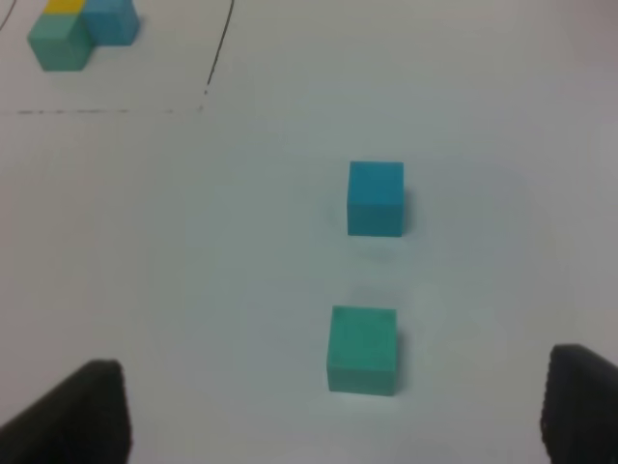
Query: distance between the surface at (350, 334) and the surface at (121, 221)? A rough figure will do. Don't use digits.
Result: twenty-two centimetres
Query: Say which is more distant from the camera: the surface at (192, 166) or the surface at (350, 334).
Result: the surface at (192, 166)
Query: Tell me whether the surface at (601, 302) is closer to the camera than the surface at (526, 58).
Result: yes
Query: Need depth of the surface at (182, 233) from the camera. A rough figure will do. Don't use digits.
Result: forty-five centimetres
Query: I'd like to know the distance between the surface at (601, 302) and the surface at (192, 166). A rough figure will do. Don't use digits.
Result: thirty-three centimetres
Query: I'd like the distance from the camera to the surface at (121, 221). A rough figure will do. Don't use digits.
Result: forty-seven centimetres
Query: Tell me the distance from the camera to the surface at (132, 336). A rough figure will do. Don't use digits.
Result: forty centimetres
